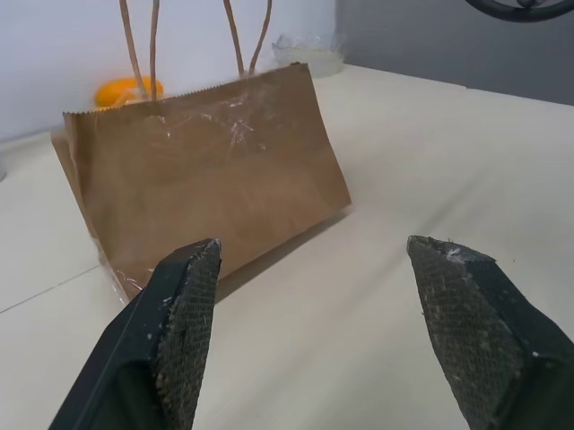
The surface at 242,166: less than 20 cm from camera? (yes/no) No.
